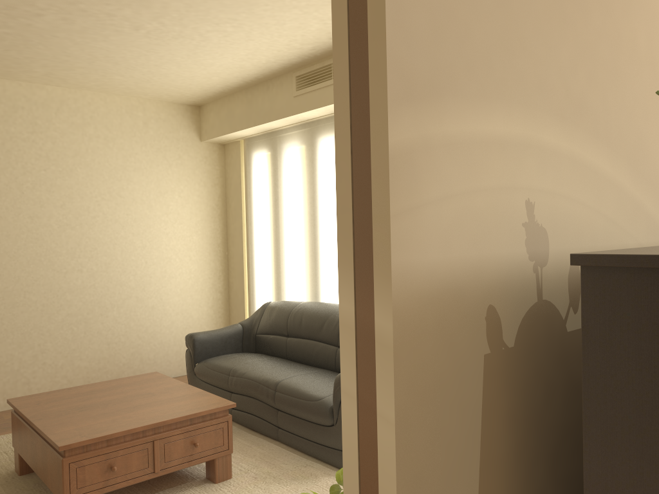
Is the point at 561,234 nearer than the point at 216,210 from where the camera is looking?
Yes

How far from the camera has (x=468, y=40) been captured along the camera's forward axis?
2.92ft

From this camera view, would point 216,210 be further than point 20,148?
Yes

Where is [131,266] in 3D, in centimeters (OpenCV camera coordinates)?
(-206, 20, 593)

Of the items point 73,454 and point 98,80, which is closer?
point 73,454

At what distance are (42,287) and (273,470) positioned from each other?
121 inches

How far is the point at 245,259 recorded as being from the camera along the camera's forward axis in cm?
643

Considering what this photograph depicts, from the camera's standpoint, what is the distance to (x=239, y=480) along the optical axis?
3567mm

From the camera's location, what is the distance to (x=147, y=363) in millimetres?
6046

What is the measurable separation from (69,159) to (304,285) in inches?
102

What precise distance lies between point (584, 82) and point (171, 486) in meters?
3.32

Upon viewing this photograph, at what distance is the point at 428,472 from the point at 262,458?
334cm

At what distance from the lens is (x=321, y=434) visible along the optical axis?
380cm

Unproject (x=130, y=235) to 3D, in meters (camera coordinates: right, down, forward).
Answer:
(-2.06, -0.12, 5.93)

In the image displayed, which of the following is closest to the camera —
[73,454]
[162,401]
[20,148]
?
[73,454]

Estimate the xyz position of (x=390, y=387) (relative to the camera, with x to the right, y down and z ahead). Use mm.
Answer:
(84, 194, 786)

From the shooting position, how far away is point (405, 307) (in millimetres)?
796

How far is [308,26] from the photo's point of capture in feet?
13.3

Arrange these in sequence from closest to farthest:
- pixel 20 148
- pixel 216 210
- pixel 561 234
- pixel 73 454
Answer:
pixel 561 234, pixel 73 454, pixel 20 148, pixel 216 210

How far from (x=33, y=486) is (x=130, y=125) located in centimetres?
364

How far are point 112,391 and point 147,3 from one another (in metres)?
2.57

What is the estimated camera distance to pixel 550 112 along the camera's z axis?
1055mm

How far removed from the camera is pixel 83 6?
11.8 ft
